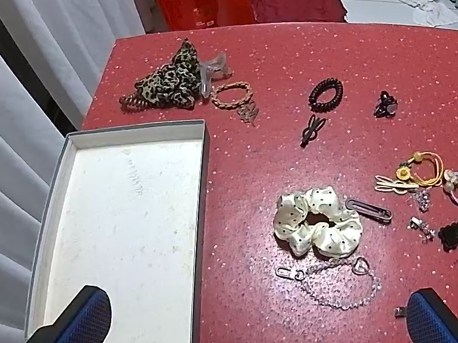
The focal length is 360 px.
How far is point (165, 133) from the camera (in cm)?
46.2
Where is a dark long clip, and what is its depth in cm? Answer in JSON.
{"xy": [314, 125], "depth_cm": 46.6}
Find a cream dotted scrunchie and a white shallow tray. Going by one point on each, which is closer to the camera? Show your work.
Cream dotted scrunchie: at (337, 239), depth ~ 37.0 cm
White shallow tray: at (124, 213), depth ~ 42.6 cm
Comparison: 37.0 < 42.6
Answer: cream dotted scrunchie
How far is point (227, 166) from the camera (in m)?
0.450
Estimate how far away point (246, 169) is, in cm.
44.6
